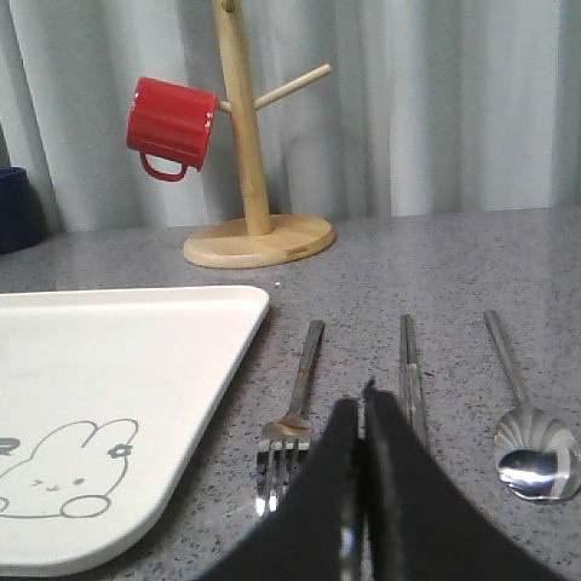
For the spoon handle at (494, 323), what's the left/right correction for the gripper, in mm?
87 right
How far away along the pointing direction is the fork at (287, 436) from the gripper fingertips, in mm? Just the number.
125
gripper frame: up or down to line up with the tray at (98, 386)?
down
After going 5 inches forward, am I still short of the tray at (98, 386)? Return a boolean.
True
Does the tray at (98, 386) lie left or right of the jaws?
left
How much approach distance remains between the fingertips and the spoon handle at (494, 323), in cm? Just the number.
25.8
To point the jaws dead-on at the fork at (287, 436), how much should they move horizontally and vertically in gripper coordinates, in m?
0.034 left, 0.088 down
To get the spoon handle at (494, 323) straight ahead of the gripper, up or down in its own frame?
down
